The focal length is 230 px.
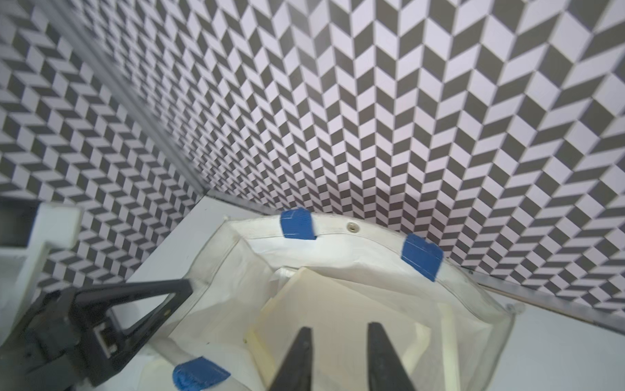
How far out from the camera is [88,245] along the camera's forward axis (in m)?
0.54

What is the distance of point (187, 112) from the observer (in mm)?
482

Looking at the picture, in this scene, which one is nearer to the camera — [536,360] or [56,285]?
[536,360]

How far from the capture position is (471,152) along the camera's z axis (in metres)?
0.27

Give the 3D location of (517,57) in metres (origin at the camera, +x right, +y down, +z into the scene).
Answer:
(0.179, -0.113, 0.198)

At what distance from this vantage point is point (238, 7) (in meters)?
0.28

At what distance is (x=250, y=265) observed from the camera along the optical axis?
30.8 centimetres

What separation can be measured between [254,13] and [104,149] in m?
0.48

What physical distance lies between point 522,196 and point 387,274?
197 millimetres

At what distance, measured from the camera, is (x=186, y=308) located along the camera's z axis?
0.802ft

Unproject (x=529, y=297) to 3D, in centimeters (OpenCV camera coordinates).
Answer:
(37.7, 16.5, 37.4)

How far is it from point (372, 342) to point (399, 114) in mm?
260

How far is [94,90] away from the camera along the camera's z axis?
0.50m

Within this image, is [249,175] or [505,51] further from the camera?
[249,175]

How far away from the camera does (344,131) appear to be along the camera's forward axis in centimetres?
33.2

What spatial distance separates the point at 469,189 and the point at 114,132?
2.331ft

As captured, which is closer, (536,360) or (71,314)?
(71,314)

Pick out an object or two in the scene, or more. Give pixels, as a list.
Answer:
- cream translucent pencil pouch (336, 299)
